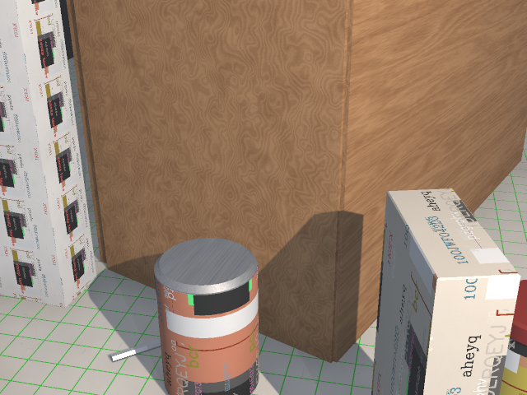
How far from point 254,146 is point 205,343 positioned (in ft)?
0.49

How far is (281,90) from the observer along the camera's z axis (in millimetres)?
478

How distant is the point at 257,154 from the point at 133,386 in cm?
20.4

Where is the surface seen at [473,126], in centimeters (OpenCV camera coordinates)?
(22.0, -7.5, 70.5)

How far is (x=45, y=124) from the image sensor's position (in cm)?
55.6

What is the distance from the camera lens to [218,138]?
0.53m

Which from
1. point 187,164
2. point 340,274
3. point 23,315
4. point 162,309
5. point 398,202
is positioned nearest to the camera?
point 398,202

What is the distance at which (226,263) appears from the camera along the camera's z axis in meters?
0.48

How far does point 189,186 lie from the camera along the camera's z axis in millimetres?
568

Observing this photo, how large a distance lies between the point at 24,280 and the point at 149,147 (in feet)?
0.58

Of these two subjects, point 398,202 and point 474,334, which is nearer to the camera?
point 474,334

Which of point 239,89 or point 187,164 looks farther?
point 187,164

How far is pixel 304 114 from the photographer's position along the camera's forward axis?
47.4 cm

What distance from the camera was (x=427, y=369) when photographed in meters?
0.34

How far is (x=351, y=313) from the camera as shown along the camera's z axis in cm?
54.7

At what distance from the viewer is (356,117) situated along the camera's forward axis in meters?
0.47

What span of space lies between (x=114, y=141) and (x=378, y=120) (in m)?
0.24

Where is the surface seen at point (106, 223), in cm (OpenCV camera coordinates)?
(-15.2, 2.5, 65.4)

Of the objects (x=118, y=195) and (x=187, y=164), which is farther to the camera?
(x=118, y=195)

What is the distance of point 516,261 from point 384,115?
0.28 metres

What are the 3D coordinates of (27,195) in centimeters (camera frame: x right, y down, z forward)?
(-20.2, -0.2, 57.8)

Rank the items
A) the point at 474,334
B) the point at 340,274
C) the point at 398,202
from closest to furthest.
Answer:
1. the point at 474,334
2. the point at 398,202
3. the point at 340,274

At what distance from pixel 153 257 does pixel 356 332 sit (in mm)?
200
